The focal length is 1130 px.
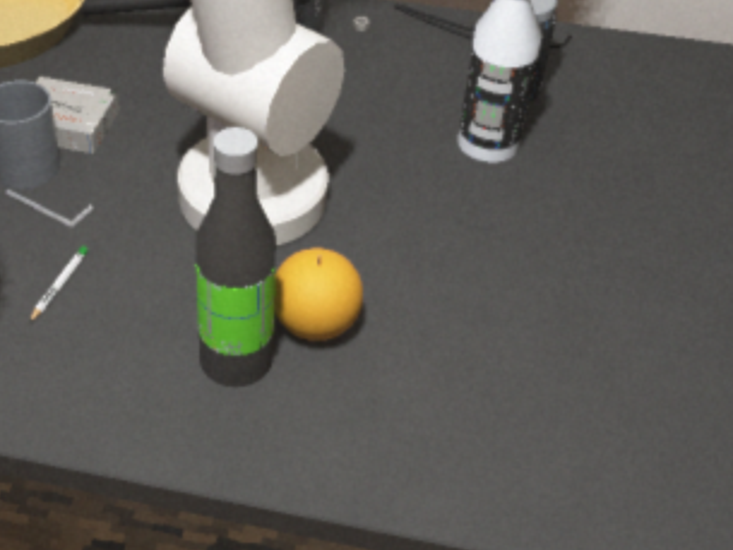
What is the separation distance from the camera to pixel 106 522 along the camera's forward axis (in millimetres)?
1556

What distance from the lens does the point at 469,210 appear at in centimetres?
108.4

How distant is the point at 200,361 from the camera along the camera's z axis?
0.924 metres

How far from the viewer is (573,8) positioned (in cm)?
163.4

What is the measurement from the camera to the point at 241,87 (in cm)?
91.1

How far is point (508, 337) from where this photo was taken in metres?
0.978

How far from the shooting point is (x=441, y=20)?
4.274ft

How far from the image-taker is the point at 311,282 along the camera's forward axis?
0.911 metres

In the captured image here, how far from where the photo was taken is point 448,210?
1.082 m
